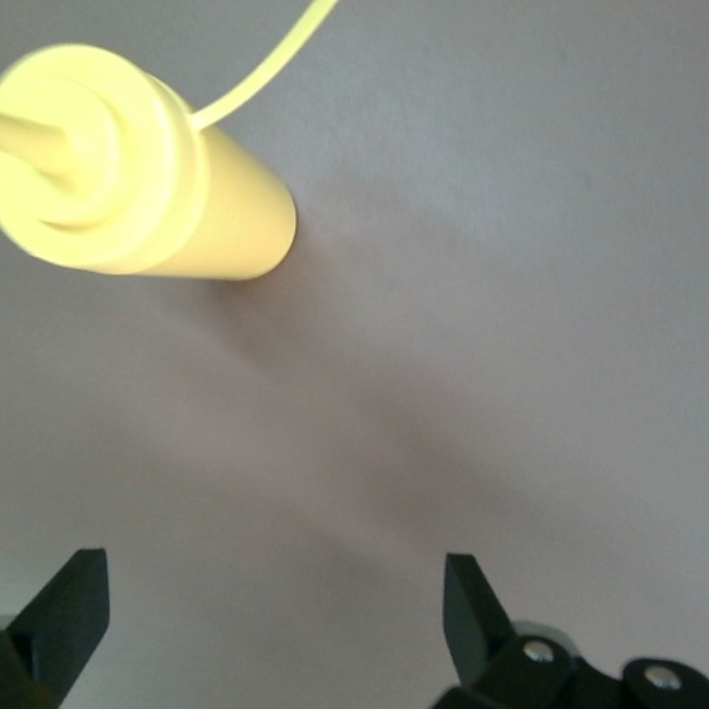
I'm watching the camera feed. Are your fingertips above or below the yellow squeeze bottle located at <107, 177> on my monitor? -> below
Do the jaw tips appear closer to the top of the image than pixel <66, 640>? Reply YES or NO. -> YES
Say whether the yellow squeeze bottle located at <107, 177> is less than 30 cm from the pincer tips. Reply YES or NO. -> YES
